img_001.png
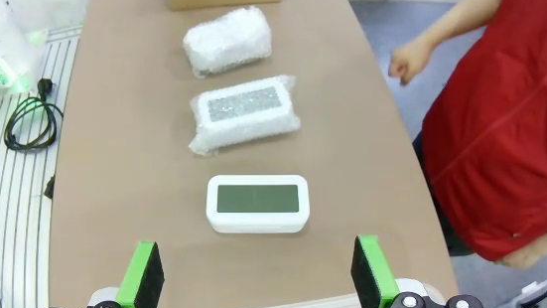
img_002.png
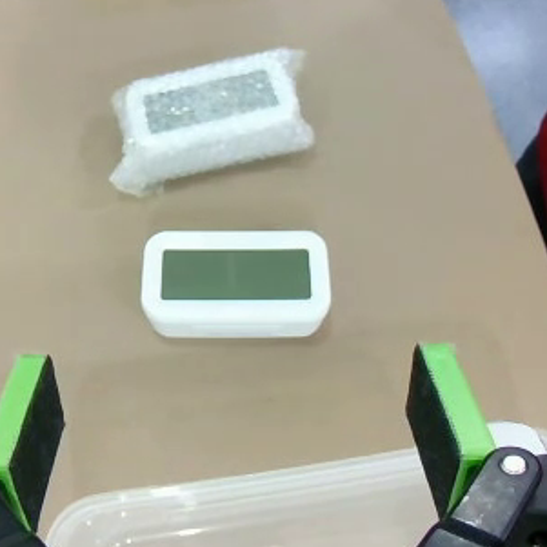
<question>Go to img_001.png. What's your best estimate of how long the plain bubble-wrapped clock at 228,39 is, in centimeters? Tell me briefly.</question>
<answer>Best guess, 15.2 cm.</answer>
